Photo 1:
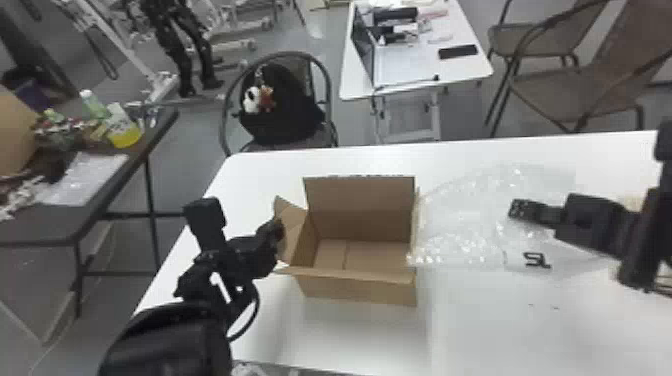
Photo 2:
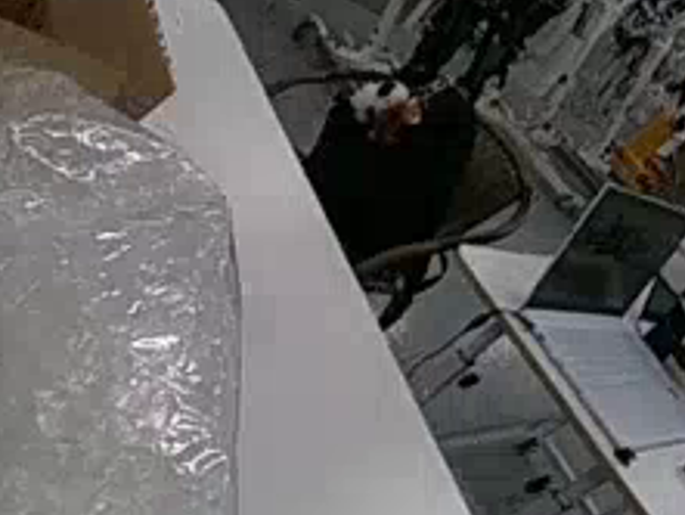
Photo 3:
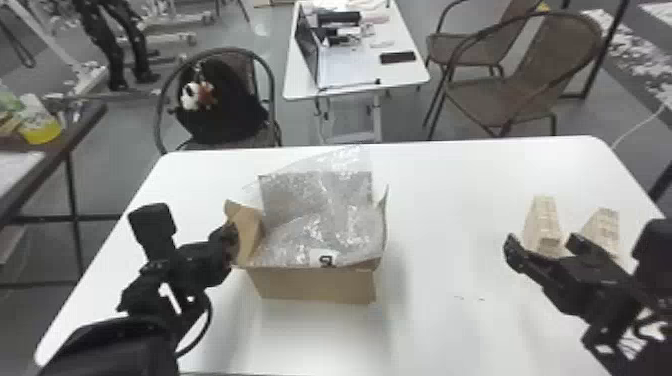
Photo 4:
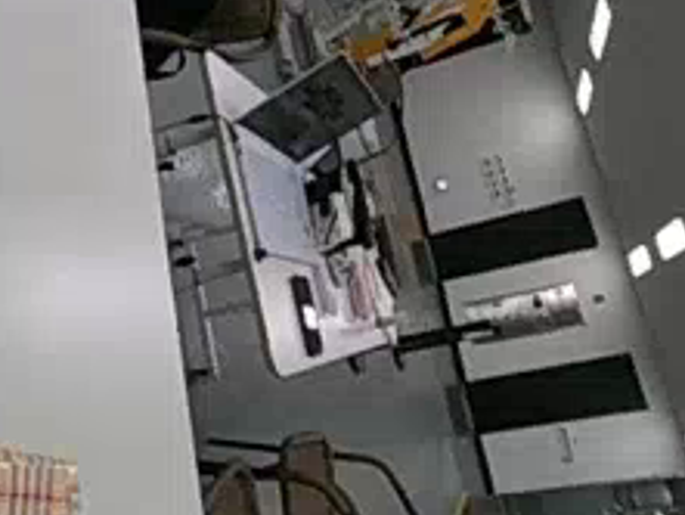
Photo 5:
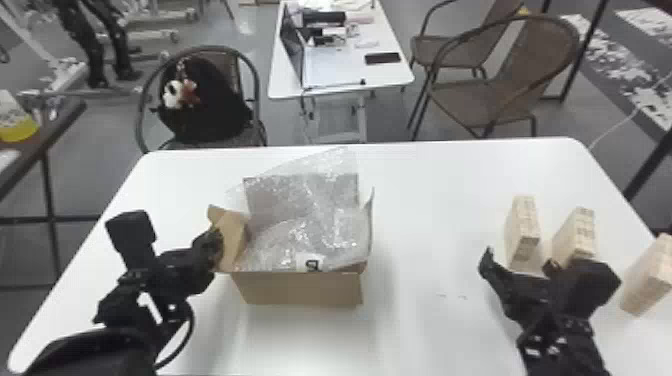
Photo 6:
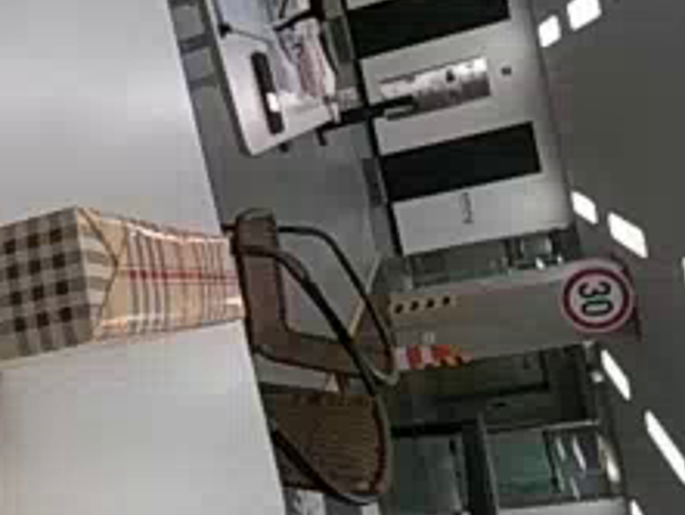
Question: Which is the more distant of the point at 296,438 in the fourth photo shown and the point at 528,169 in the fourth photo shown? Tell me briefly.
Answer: It's the point at 528,169 in the fourth photo shown.

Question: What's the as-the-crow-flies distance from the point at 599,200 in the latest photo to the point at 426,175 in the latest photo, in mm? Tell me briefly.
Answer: About 2560 millimeters apart.

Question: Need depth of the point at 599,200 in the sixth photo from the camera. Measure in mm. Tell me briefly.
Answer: It's about 8073 millimeters away.

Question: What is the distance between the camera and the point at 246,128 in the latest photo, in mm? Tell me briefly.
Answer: It's roughly 1092 millimeters from the lens.

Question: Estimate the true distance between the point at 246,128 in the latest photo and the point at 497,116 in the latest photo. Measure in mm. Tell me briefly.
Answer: Just about 9058 millimeters.

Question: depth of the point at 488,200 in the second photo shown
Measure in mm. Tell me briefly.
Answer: Looks like 1561 millimeters.

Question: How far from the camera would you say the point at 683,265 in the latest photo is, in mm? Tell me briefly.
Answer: That's 5862 millimeters.

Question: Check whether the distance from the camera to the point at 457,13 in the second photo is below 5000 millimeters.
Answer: yes

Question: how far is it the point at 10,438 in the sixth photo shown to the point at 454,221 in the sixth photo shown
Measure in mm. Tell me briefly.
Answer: approx 9881 millimeters

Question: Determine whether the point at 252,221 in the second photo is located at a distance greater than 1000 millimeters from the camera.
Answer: no

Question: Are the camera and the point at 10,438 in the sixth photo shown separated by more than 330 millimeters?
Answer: no

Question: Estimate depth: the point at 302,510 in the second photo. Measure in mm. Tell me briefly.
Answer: 429 millimeters from the camera.

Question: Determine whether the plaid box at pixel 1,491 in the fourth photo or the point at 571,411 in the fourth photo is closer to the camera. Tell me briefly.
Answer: The plaid box at pixel 1,491 in the fourth photo, it seems.

